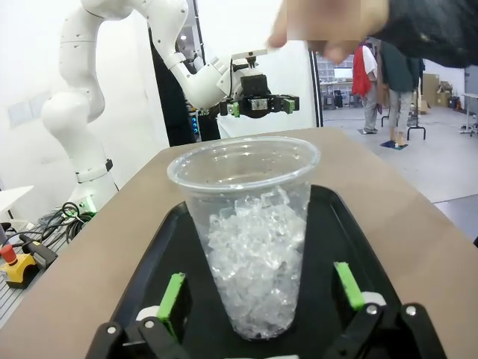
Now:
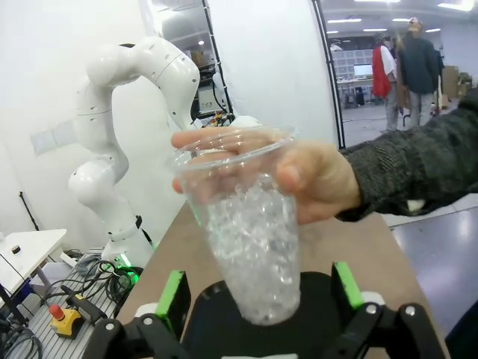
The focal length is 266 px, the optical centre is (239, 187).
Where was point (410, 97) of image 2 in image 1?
[389, 95]
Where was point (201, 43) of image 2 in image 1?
[183, 37]
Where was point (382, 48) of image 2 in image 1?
[364, 48]
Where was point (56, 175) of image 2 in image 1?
[29, 149]
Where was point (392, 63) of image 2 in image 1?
[373, 62]
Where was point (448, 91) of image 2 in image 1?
[427, 98]
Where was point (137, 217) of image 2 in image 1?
[108, 160]
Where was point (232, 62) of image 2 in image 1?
[215, 43]
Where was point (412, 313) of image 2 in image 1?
on the gripper
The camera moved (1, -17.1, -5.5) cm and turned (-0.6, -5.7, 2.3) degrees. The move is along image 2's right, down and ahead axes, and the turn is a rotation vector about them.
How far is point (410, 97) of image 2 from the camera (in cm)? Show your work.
Same point in image 1: (389, 95)
Lens distortion: too large to triangulate
Estimated depth: about 320.5 cm
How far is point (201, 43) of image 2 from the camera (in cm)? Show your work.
Same point in image 1: (183, 37)
Lens distortion: too large to triangulate
Estimated depth: about 505.2 cm
